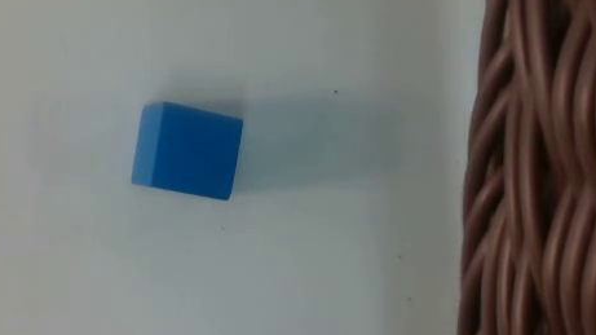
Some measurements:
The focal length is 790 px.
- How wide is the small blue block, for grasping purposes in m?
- 0.036 metres
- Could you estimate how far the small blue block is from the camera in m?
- 0.267 metres
